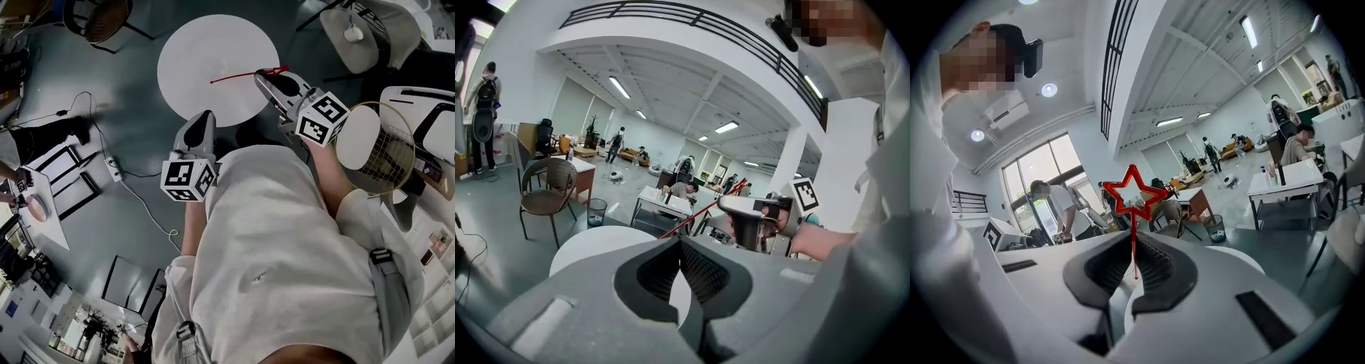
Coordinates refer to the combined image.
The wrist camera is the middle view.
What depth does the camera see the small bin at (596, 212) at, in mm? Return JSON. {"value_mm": 1039}
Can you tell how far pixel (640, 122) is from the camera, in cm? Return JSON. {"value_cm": 473.7}
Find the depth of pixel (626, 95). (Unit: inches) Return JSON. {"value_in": 106.3}
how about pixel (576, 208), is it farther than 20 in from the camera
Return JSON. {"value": true}
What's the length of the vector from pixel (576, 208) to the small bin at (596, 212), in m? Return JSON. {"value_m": 0.453}
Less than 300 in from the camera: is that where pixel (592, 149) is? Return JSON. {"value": true}
